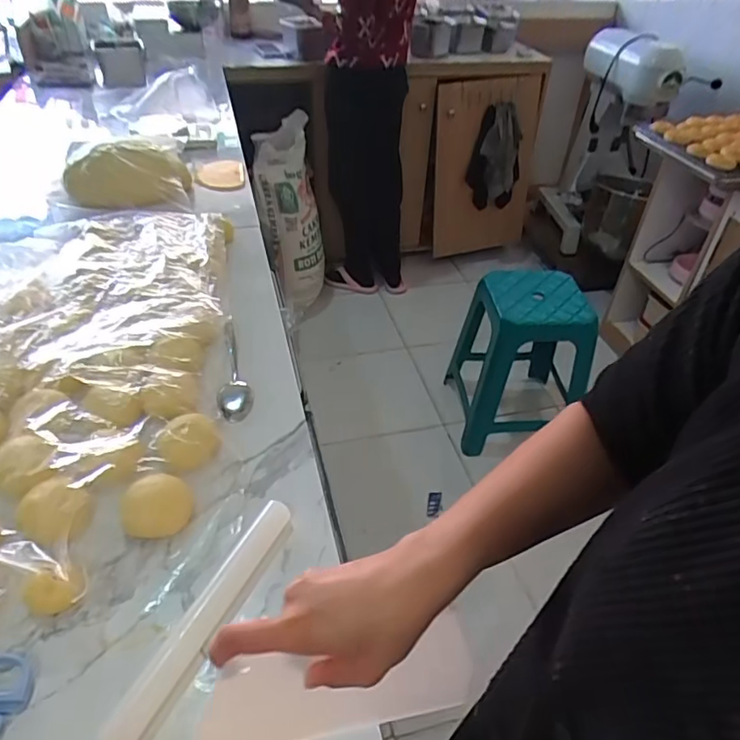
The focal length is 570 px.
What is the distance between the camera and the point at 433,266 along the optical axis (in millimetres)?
2698

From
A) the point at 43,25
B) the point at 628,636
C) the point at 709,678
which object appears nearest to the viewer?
the point at 709,678

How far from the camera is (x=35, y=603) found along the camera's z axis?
464 millimetres

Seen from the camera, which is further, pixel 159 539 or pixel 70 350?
pixel 70 350

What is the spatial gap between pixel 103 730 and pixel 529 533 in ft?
1.111

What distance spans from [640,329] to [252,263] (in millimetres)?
1603

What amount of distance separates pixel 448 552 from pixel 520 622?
1.053 ft

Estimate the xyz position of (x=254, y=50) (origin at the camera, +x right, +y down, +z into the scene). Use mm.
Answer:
(-410, -1132, 2014)

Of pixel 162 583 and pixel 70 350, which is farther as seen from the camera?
pixel 70 350

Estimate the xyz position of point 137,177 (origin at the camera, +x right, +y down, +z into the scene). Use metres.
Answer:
(-0.432, -0.358, 1.057)

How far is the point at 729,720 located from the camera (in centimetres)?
20.0

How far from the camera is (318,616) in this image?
31.6cm

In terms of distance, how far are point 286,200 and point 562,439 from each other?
5.563 feet

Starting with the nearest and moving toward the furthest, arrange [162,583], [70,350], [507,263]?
1. [162,583]
2. [70,350]
3. [507,263]

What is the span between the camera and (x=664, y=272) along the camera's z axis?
202.5 cm

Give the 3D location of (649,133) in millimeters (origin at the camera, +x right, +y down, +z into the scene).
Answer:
(819, -693, 1663)

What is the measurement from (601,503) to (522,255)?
2521 mm

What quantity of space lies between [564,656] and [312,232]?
2.002 m

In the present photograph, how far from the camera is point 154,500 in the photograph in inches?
21.06

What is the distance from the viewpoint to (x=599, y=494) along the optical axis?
410mm

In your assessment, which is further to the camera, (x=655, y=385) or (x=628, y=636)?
(x=655, y=385)

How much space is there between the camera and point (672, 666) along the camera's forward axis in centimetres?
22.2

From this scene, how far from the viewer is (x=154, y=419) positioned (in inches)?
23.80
